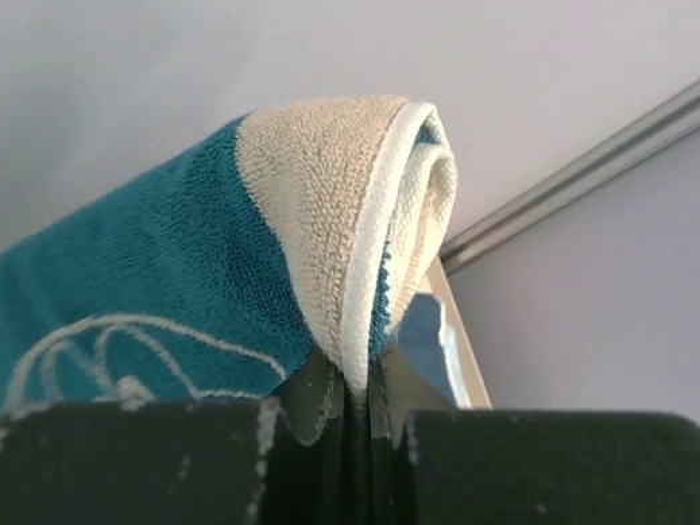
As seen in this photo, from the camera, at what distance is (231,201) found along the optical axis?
0.485ft

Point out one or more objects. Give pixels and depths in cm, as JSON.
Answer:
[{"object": "long beige towel", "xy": [167, 288], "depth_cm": 16.4}]

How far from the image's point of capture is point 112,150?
288mm

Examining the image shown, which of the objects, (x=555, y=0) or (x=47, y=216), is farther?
(x=47, y=216)

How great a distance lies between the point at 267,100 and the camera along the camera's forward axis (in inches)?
11.10

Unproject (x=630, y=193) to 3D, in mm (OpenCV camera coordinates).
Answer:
(235, -58, 430)

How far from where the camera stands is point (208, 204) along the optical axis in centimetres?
15.2

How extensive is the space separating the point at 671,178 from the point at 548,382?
21.3 centimetres

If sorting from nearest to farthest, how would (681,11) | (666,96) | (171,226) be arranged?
(171,226) < (681,11) < (666,96)

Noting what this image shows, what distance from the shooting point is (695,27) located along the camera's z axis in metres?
0.331

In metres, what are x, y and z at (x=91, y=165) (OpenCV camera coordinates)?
(-0.148, -0.056, 0.295)

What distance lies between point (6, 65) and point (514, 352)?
1.532 ft

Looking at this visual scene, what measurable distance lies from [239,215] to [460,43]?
0.636ft

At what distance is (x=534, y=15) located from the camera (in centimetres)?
27.4

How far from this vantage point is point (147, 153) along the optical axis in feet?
0.973

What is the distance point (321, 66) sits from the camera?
268mm

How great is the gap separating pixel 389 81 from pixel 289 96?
0.059 metres

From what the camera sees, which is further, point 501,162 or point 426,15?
point 501,162
